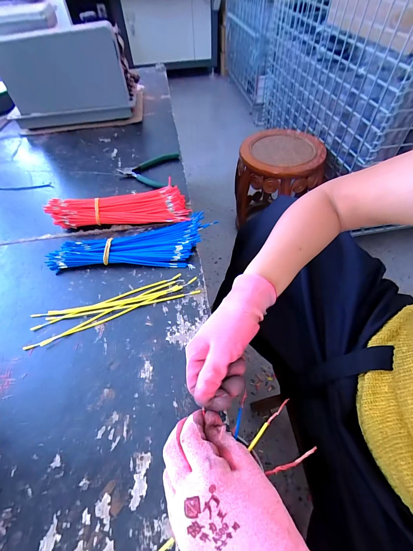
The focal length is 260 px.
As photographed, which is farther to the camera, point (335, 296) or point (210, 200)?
point (210, 200)

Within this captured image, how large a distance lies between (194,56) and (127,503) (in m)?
2.70

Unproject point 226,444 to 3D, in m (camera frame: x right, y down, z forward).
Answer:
(0.018, 0.151, 0.229)

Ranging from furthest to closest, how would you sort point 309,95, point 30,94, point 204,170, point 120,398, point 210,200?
point 204,170
point 210,200
point 309,95
point 30,94
point 120,398

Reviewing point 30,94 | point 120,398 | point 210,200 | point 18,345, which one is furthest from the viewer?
point 210,200

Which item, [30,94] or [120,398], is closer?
[120,398]

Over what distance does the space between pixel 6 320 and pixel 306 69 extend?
4.187 ft

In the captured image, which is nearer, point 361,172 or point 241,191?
point 361,172

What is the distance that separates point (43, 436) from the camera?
0.973 feet

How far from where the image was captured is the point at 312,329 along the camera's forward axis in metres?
0.44

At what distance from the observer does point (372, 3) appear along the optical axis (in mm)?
679

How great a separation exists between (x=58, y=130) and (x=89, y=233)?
467 millimetres

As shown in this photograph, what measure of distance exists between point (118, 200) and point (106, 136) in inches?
13.49

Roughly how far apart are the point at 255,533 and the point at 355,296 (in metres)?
0.37

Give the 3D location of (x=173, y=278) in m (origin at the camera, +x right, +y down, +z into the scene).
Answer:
(-0.053, 0.005, 0.411)

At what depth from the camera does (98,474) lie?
27.2cm

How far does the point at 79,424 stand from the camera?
0.990ft

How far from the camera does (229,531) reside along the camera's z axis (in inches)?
7.12

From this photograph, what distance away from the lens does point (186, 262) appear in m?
0.43

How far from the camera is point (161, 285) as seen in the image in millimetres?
407

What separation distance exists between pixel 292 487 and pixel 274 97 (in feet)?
5.16

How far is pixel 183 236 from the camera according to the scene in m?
0.45

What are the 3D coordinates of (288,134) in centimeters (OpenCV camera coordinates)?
(33.3, -57.3, 104.4)
